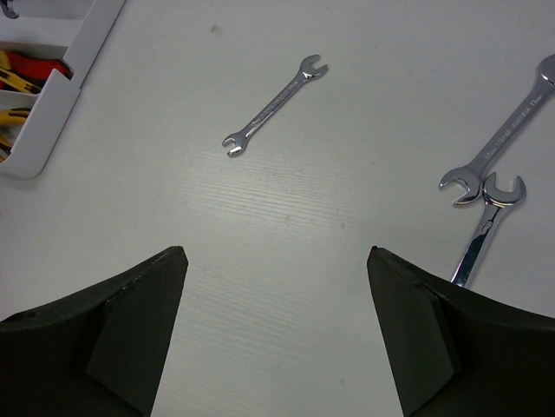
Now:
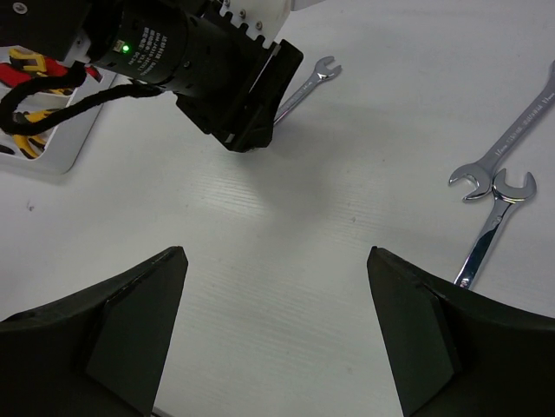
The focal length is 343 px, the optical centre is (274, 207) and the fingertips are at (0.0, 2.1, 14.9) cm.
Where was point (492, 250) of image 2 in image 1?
[484, 255]
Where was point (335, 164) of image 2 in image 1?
[322, 168]
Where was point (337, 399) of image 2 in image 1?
[330, 413]
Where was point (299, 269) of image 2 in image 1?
[288, 278]
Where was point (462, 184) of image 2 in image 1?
[453, 188]
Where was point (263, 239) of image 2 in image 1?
[250, 247]
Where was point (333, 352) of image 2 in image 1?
[324, 364]
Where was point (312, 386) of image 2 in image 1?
[304, 400]
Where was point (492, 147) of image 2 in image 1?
[482, 150]
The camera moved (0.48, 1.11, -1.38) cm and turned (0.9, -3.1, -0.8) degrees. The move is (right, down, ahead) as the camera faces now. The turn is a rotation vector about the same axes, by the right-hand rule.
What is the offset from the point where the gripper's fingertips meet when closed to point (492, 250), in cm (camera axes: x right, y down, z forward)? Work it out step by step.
In image 1: (484, 255)
Lens distortion: small
Without the rotation = (484, 255) rotated by (-0.9, 3.1, 0.8) degrees = (510, 266)
Parallax in x = 510 - 492 = 18 px
Pixels from centre = 510 - 274 = 236 px
Depth = (focal length * move right - pixels from centre * move ahead) / parallax = (343 * 0.48 - 236 * (-1.38)) / 18 = (164.64 - (-325.68)) / 18 = 490.32 / 18 = 27.2 cm
Right of the camera ~ 17.5 cm
Down from the camera ~ 3.5 cm
From the fingertips = (right, down, depth) - fingertips = (17.5, 3.5, 27.2) - (0.0, 2.1, 14.9) = (17.5, 1.4, 12.3) cm
Between the fingers? no
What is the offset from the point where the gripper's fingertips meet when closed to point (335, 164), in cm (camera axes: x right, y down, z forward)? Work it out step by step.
In image 1: (322, 168)
Lens distortion: small
Without the rotation = (322, 168) rotated by (-0.9, 3.1, 0.8) degrees = (341, 174)
Parallax in y = 174 - 164 = 10 px
Pixels from centre = 174 - 207 = -33 px
Depth = (focal length * move down - pixels from centre * move ahead) / parallax = (343 * 1.11 - (-33) * (-1.38)) / 10 = (380.73 - 45.54) / 10 = 335.19 / 10 = 33.5 cm
Right of the camera = (x - centre x) * depth / focal length = (335 - 274) * 33.5 / 343 = 6.0 cm
Down from the camera = (y - centre y) * depth / focal length = (164 - 207) * 33.5 / 343 = -4.2 cm
From the fingertips = (right, down, depth) - fingertips = (6.0, -4.2, 33.5) - (0.0, 2.1, 14.9) = (6.0, -6.3, 18.6) cm
Between the fingers? no
